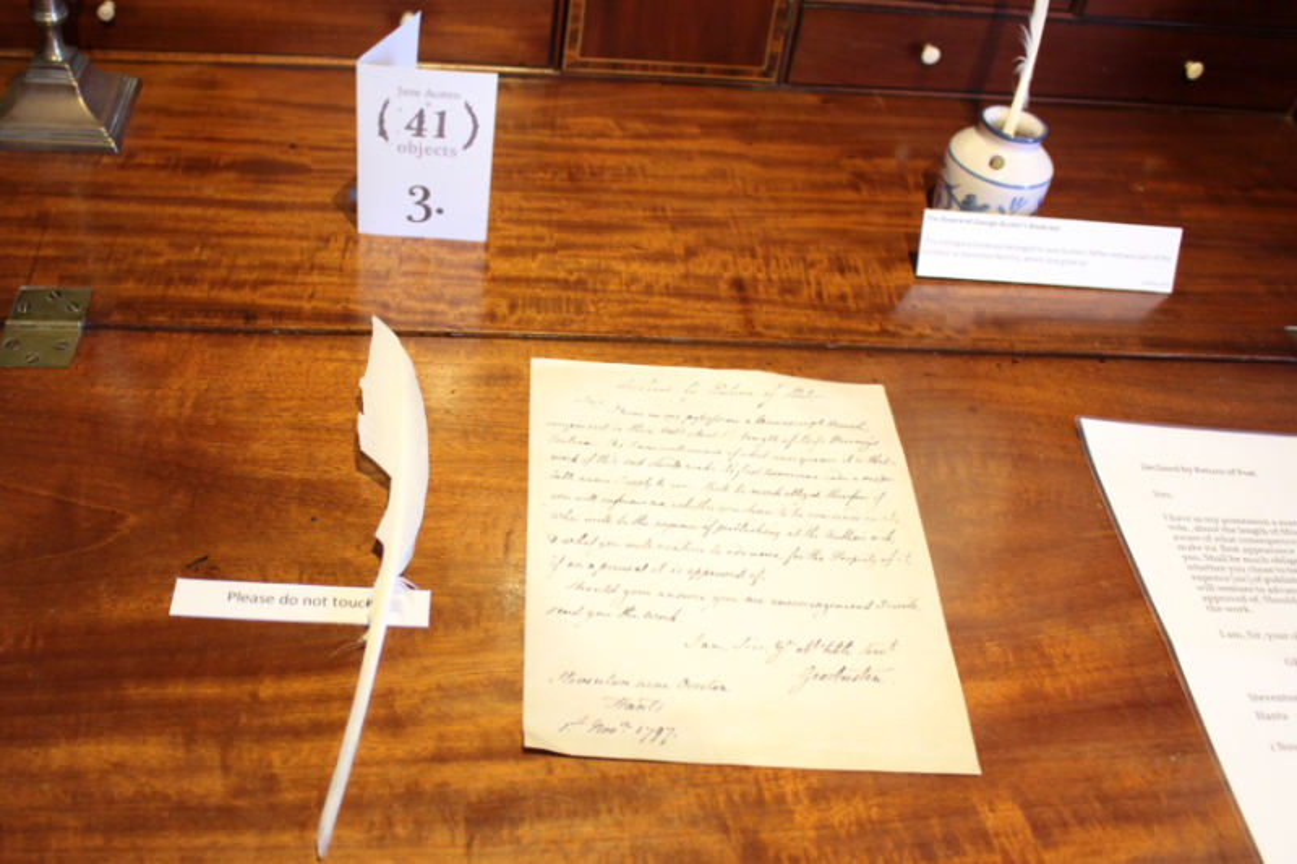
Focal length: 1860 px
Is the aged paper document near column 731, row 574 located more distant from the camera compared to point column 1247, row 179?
no
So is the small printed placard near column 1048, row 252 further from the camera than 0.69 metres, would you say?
yes
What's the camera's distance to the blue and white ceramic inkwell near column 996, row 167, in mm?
roughly 1024 millimetres
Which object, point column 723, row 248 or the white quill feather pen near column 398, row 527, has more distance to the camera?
point column 723, row 248
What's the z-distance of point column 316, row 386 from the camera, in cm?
roughly 90.6 centimetres
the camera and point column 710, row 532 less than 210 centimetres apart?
yes
